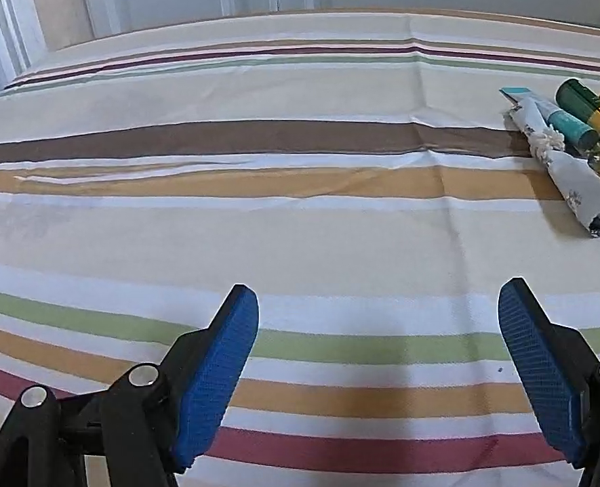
Q: Distance of the surface at (293, 59) from the lens?
A: 31.1 cm
Q: How much more depth does the surface at (147, 328) have than the surface at (524, 353)?
A: 7.0 cm
Q: dist the surface at (329, 315) to the surface at (524, 353)?
A: 8.0 cm
Q: What's the z-distance of the surface at (329, 315) from the camera?
A: 15.8 cm
